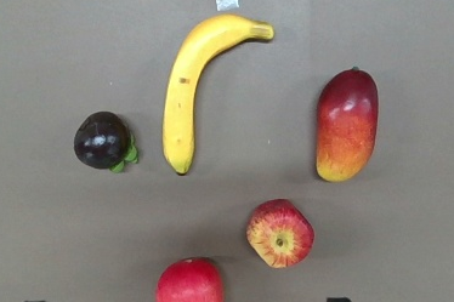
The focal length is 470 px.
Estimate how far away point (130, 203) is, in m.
0.55
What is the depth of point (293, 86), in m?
0.53
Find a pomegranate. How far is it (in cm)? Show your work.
Location: (189, 288)
Edge pixels: (155, 297), (222, 297)
Apparent size = 222 - 155 = 67 px
Physical size ≈ 7.2 cm
Depth = focal length · physical size / apparent size = 470 · 7.2 / 67 = 50.5 cm
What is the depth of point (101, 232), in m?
0.56
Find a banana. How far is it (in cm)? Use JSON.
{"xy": [220, 33], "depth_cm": 48.9}
